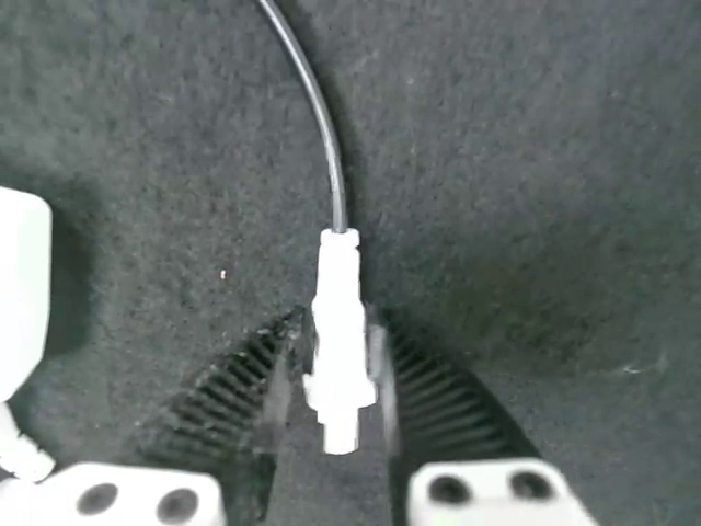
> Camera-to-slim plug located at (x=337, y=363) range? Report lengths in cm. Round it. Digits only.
12
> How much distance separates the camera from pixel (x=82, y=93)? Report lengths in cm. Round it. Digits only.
10
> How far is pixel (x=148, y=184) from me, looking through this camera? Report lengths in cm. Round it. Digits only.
11
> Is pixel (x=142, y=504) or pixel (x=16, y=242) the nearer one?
pixel (x=142, y=504)
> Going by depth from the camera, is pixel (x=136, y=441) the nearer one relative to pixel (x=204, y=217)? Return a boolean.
True
